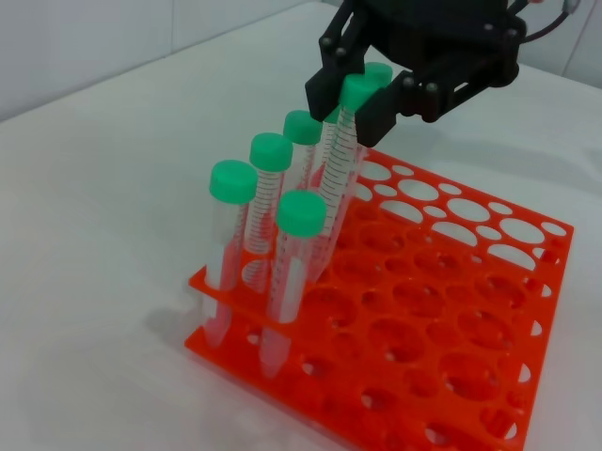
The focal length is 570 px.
Say how far the rack at pixel x=423, y=377 is from the surface at x=389, y=287.
About 6.2 centimeters
what depth is the tube at pixel x=338, y=179 at
About 29.6 centimeters
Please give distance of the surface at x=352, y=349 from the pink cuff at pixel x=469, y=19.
I can't spot any pink cuff.
